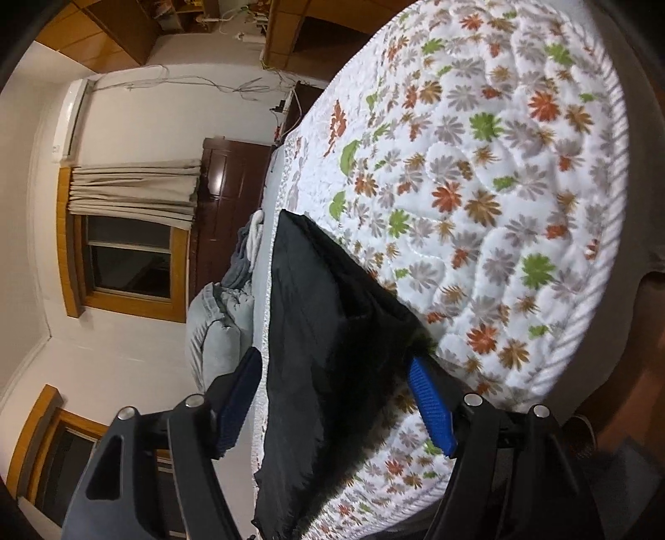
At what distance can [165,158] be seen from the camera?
5.345ft

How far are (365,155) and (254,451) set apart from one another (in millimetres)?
1386

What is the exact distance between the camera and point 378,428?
13.8 cm

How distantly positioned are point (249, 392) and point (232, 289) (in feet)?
5.830

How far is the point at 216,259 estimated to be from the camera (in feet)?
6.747

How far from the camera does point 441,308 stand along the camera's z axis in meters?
0.103

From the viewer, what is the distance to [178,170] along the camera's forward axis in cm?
166.3

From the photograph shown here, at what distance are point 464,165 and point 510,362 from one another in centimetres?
8.1

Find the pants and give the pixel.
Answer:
(328, 332)

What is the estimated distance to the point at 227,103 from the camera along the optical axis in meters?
1.644

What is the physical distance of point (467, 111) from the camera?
76mm

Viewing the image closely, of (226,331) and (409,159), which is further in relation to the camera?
(226,331)

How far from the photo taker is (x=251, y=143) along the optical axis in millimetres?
1806

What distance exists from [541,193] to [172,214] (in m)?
2.250

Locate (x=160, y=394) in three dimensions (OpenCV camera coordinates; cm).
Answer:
(-170.2, 111.3, 193.4)

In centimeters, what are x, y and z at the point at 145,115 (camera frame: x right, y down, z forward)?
(-167.1, -150.0, 144.4)

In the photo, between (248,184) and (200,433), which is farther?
(248,184)
